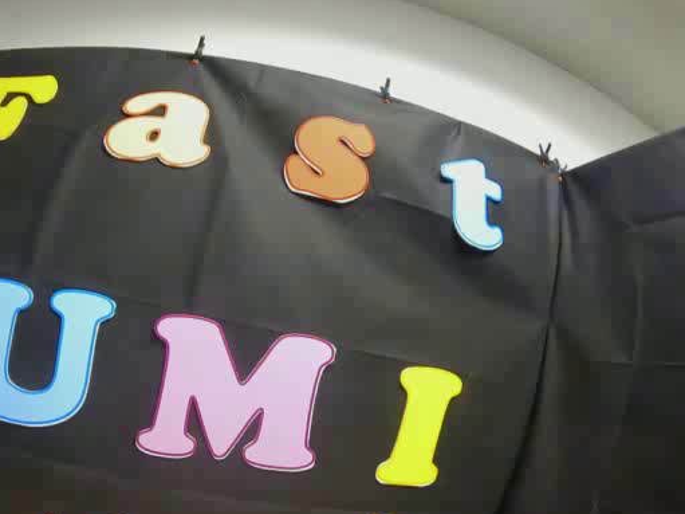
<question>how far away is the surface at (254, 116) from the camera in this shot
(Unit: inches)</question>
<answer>I'd say 36 inches.</answer>
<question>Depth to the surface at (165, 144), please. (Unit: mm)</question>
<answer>Approximately 833 millimeters.</answer>
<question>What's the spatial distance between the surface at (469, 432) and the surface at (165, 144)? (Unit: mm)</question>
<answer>That's roughly 955 millimeters.</answer>
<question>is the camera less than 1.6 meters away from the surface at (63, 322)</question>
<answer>Yes</answer>
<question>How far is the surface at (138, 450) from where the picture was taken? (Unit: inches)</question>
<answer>It's 25 inches away.</answer>
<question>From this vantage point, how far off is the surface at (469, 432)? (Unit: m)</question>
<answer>Looks like 0.87 meters.</answer>
